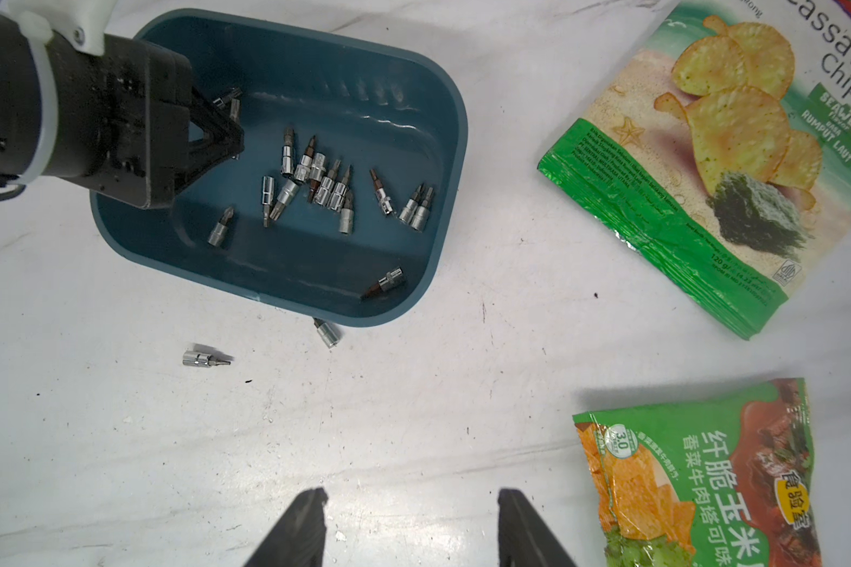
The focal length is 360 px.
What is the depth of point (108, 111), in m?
0.159
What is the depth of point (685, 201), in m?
0.259
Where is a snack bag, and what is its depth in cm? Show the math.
Position in the image: (701, 470)
Edge pixels: (600, 520), (810, 487)
Size in the image = √((810 - 600)² + (520 - 487)²) = 213 px
Actual size ≈ 13.2 cm
Depth = focal length · actual size / size in the image = 360 · 13.2 / 213 = 22.3 cm
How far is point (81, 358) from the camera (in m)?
0.315
